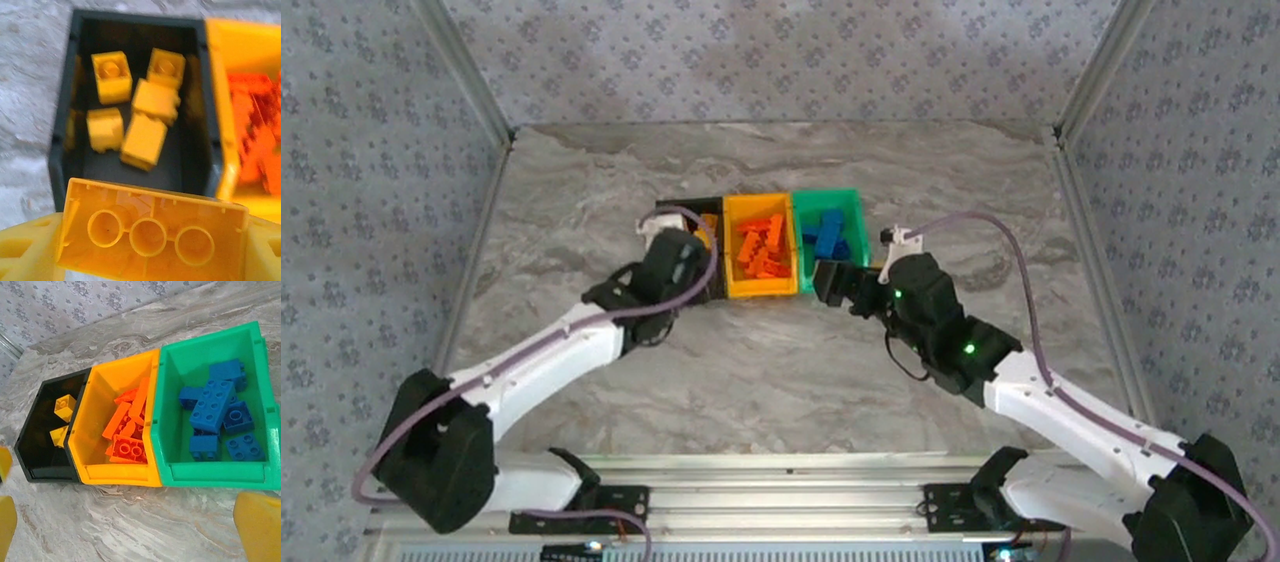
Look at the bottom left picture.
How far must you still advance to be level with the green container seen at [219, 473]? Use mm. Leave out the unit.
Answer:
124
Tell me whether the jaws would still fall short of the yellow-orange container seen at [115, 473] once pushed 300 mm along their axis. Yes or no?
Answer:
no
